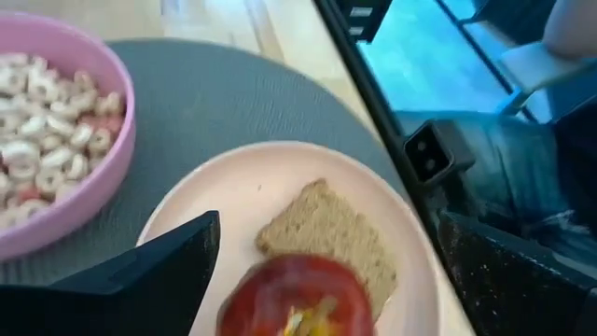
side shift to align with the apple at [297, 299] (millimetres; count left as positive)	+12
